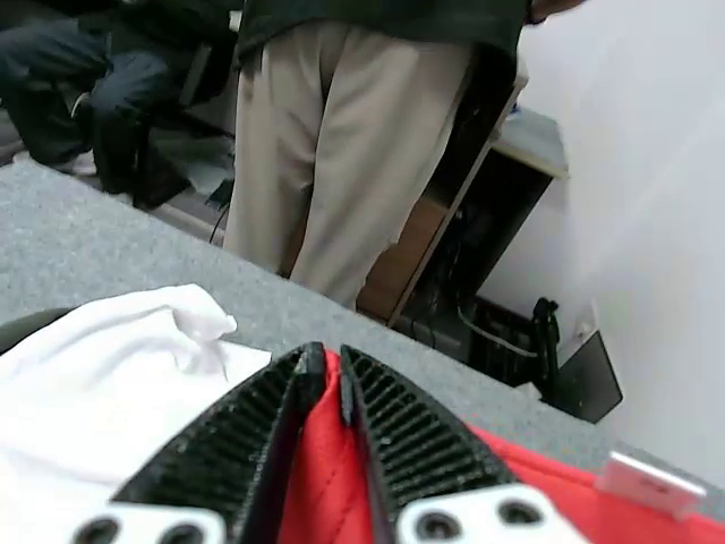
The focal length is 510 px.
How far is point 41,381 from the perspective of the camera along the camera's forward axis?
16.66 inches

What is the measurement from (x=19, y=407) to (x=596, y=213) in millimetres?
1163

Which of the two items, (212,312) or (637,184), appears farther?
(637,184)

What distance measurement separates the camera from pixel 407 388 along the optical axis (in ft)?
0.366

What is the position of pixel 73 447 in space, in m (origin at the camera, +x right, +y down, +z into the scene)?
(-0.208, 0.137, 0.390)

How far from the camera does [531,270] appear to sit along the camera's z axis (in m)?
1.351

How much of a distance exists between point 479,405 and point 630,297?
2.212ft

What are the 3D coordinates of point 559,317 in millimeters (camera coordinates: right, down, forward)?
(549, 137, 1353)

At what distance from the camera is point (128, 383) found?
17.28 inches

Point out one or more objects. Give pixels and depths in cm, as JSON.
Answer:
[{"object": "person", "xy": [340, 147], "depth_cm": 75.8}, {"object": "red shirt", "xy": [322, 475], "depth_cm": 12.3}]

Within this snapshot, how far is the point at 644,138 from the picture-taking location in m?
1.072

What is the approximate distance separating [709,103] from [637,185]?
20.2cm

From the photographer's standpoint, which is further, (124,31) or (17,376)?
(124,31)

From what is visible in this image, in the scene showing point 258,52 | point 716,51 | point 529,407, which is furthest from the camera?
point 716,51

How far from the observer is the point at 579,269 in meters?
1.268

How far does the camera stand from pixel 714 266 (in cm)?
88.7

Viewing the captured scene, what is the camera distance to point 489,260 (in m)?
1.364

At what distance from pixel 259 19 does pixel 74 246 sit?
1.281 ft
